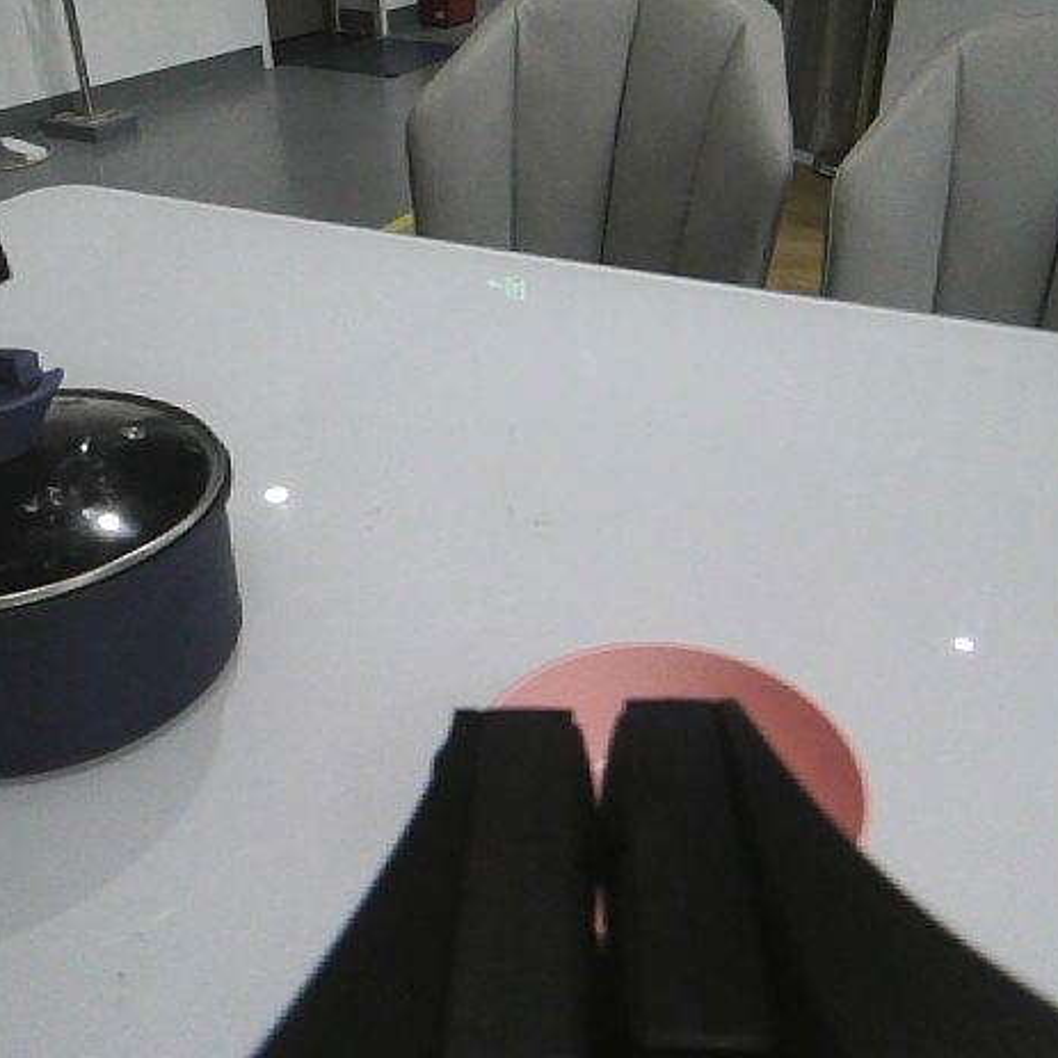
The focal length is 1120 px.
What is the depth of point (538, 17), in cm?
135.7
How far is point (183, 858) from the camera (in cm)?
40.7
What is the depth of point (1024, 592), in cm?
56.1
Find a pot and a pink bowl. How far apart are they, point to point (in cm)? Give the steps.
Pot: at (42, 579), depth ≈ 39.8 cm
Pink bowl: at (590, 682), depth ≈ 41.5 cm
Difference across the image ≈ 19.7 cm
Depth difference = 41.5 − 39.8 = 1.7 cm
Straight-line distance = √(difference across the image² + depth difference²) = √(19.7² + 1.7²) = 19.8 cm
